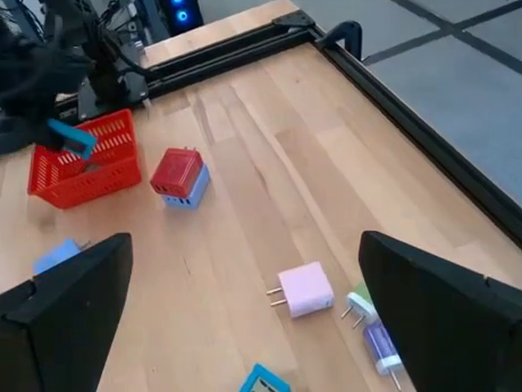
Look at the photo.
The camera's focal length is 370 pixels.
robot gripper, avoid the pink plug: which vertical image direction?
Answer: Up.
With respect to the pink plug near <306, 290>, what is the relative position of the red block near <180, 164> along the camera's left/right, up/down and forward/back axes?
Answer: 129 millimeters left, 125 millimeters up, 105 millimeters forward.
